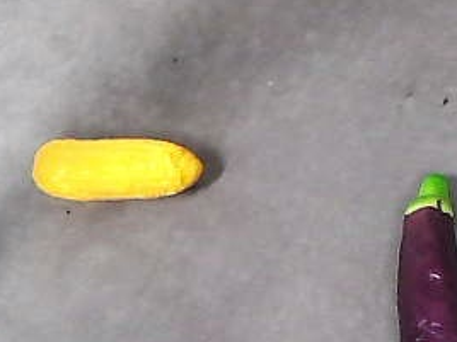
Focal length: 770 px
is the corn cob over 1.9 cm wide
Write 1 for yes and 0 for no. 1
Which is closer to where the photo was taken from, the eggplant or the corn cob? eggplant
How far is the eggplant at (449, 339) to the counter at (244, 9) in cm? 30.3
